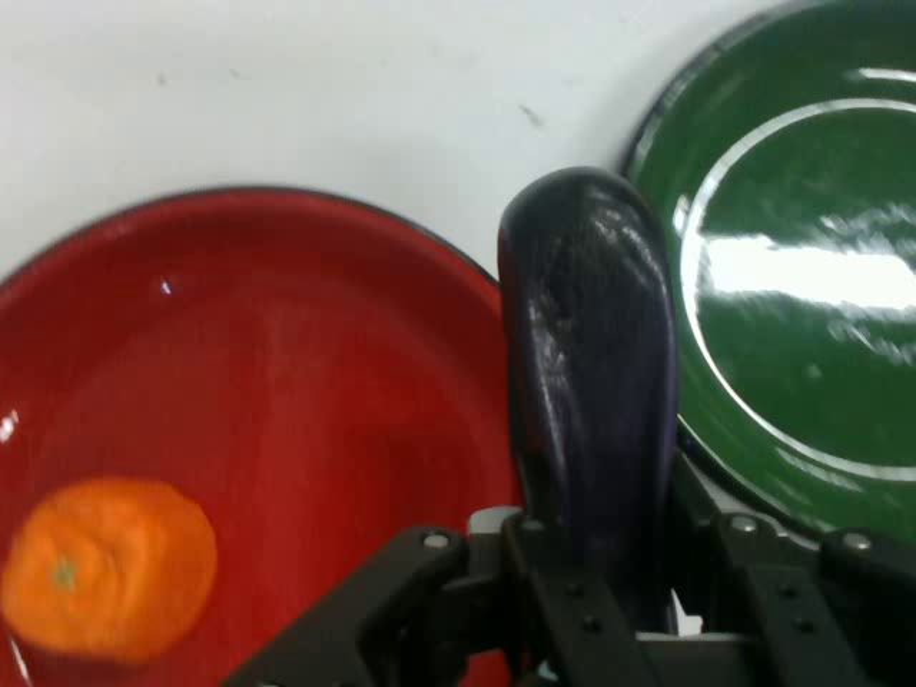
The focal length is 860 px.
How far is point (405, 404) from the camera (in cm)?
32.7
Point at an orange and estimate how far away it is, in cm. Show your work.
Pixel: (108, 568)
Opposite edges: (97, 660), (121, 478)
Span in the image = sqrt((121 - 97)^2 + (660 - 478)^2) = 184 px
True span ≈ 5.6 cm
Depth = focal length * true span / span in the image = 860 * 5.6 / 184 = 26.2 cm
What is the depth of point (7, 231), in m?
0.35
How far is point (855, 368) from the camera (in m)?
0.33
